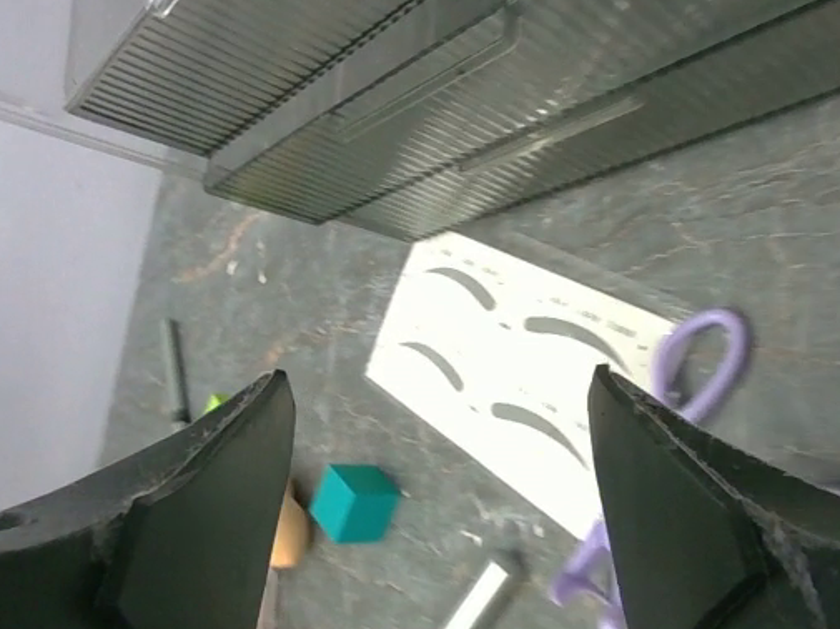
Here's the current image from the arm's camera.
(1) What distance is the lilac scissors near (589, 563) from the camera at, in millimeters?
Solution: Roughly 239 mm
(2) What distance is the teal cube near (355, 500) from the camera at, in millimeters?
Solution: Roughly 303 mm
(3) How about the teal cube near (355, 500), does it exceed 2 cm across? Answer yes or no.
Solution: Yes
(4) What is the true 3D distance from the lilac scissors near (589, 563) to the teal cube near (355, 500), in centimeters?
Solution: Roughly 10.7 cm
